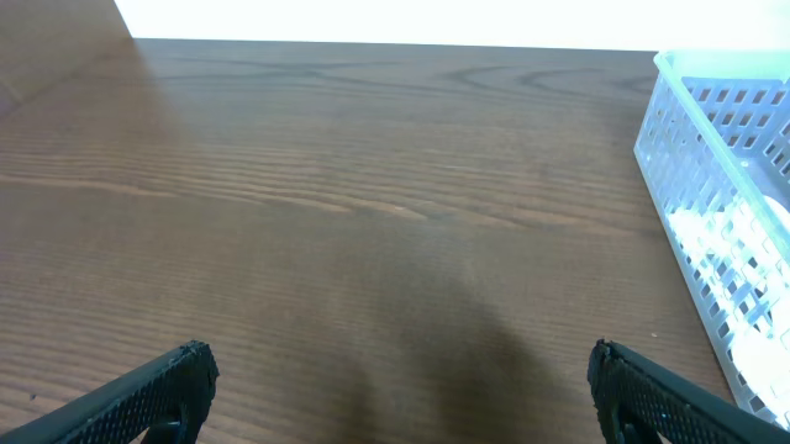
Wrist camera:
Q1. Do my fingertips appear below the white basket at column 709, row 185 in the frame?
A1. Yep

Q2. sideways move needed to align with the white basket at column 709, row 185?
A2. 18.8 centimeters to the right

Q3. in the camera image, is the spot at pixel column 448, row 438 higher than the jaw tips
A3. Nope

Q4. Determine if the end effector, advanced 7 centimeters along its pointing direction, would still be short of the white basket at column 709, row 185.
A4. Yep

